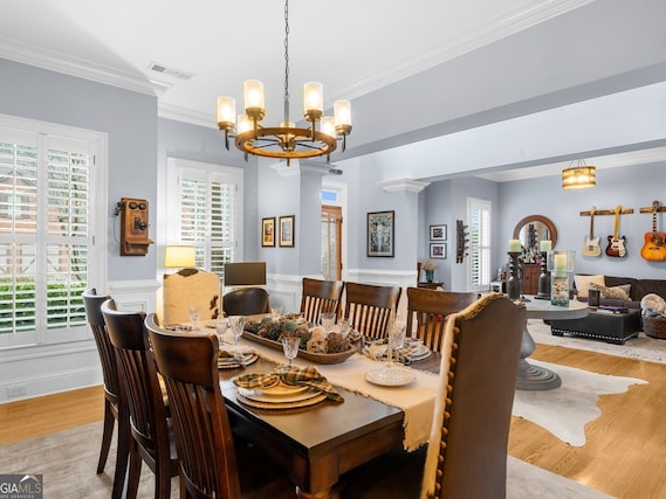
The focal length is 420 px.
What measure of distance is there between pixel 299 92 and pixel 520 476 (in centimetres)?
362

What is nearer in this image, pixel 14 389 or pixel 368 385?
pixel 368 385

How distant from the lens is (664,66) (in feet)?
7.48

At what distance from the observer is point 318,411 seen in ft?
4.34

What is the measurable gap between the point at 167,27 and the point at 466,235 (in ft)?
20.4

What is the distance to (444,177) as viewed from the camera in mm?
5842

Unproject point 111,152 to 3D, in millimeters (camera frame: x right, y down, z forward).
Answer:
(-1998, -878, 3810)

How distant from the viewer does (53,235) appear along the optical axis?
353 cm

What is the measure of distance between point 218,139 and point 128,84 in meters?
1.35

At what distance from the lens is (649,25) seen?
228cm

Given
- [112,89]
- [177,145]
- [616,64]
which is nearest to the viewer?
[616,64]

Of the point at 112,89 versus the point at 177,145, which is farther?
the point at 177,145

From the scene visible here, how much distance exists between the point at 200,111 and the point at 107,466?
3695 millimetres

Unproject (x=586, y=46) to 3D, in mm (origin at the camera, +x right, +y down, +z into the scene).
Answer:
(1554, -1245, 2506)

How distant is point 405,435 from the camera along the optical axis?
1328 millimetres

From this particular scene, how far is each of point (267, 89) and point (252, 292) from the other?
7.05 feet

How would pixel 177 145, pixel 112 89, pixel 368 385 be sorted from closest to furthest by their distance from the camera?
pixel 368 385, pixel 112 89, pixel 177 145

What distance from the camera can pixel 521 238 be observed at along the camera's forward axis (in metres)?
8.34

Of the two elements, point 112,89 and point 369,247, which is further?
point 369,247

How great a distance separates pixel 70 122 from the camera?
3.62 meters

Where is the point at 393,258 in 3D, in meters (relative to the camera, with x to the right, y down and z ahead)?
(0.95, 0.15, 6.46)

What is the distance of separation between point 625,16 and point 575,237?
603 centimetres

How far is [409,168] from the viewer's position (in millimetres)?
6162
